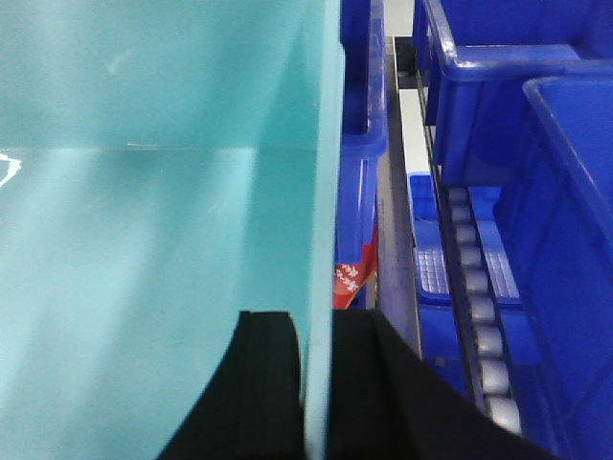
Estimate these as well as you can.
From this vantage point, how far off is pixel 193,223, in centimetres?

21.5 cm

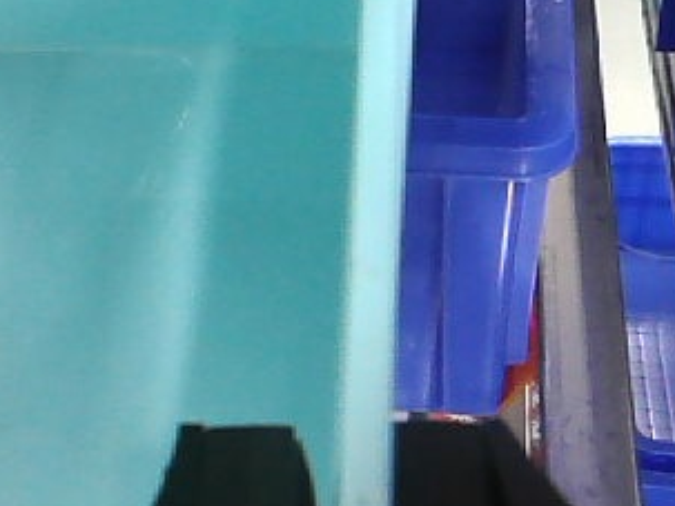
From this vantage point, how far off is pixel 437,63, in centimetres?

66.1 cm

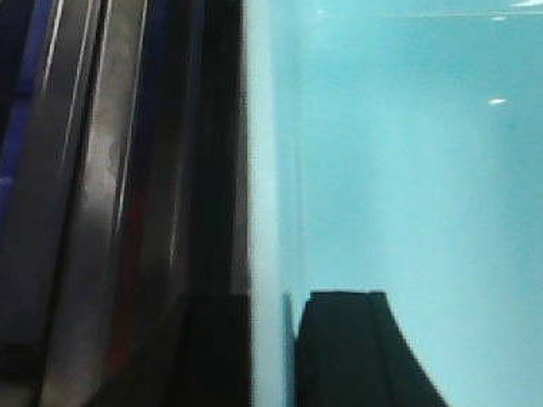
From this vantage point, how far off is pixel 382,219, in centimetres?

21.3 cm

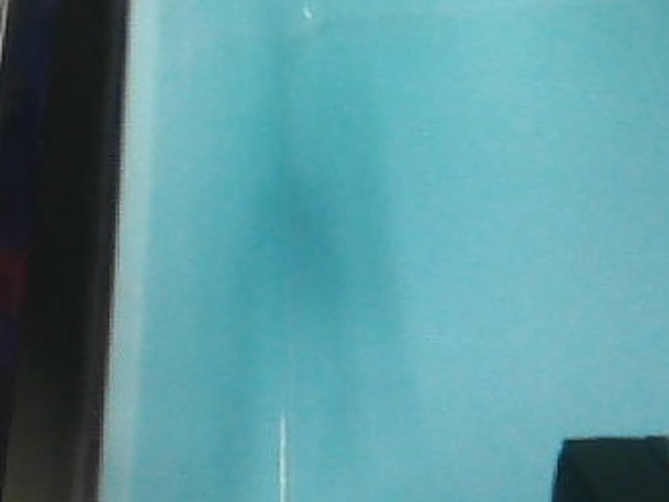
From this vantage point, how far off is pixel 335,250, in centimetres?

23.6 cm

